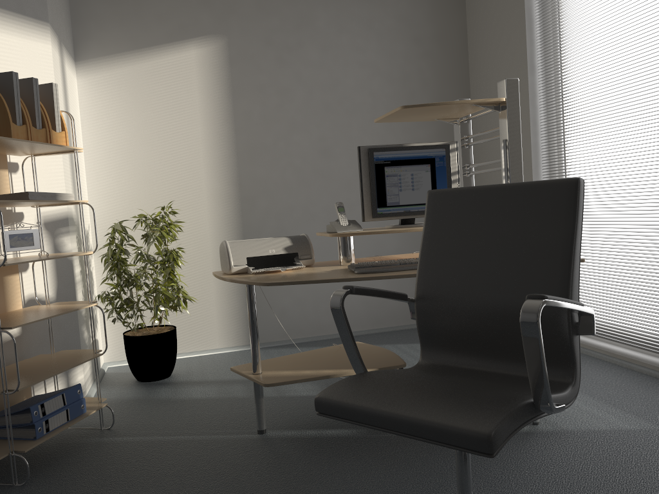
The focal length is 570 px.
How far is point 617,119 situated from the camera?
3.25m

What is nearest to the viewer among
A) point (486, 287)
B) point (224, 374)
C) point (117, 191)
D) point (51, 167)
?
point (486, 287)

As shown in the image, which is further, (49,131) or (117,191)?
(117,191)

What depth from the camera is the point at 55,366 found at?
2575 millimetres

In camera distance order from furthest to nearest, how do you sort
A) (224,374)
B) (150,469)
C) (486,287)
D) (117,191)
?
1. (117,191)
2. (224,374)
3. (150,469)
4. (486,287)

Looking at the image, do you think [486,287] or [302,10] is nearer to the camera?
[486,287]

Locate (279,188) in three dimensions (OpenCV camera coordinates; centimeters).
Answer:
(-38, -44, 433)

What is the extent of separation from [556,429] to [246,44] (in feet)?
10.8

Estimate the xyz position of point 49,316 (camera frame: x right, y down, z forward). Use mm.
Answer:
(-1205, 297, 2454)

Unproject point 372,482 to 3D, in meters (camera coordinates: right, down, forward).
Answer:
(0.16, 0.86, 2.09)

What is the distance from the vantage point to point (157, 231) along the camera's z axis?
3596 millimetres

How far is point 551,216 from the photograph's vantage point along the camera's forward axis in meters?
1.59

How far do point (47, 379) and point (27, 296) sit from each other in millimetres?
462

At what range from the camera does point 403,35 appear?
4527mm

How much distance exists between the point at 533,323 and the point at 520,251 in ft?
1.47

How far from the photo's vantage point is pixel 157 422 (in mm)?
2859

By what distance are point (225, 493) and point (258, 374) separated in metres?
0.60

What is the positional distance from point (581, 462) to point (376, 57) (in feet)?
10.9

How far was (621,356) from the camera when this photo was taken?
3.29 m

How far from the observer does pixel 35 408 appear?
7.83 feet

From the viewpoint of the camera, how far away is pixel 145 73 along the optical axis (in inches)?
159

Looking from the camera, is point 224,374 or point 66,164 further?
point 224,374

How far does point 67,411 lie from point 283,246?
122 cm
